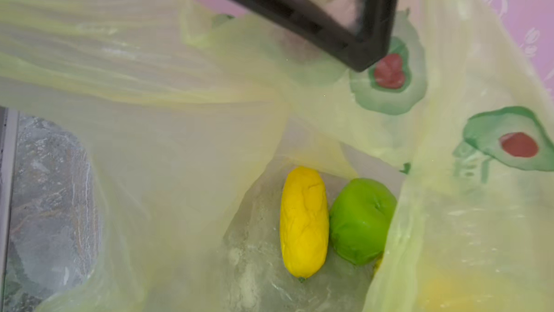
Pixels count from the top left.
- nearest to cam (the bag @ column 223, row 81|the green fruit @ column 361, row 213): The bag.
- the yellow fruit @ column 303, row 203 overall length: 11.3 centimeters.
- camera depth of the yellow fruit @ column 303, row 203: 30.4 centimeters.
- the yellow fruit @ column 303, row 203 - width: 4.6 centimeters.
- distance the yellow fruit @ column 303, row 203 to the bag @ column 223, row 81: 19.1 centimeters.
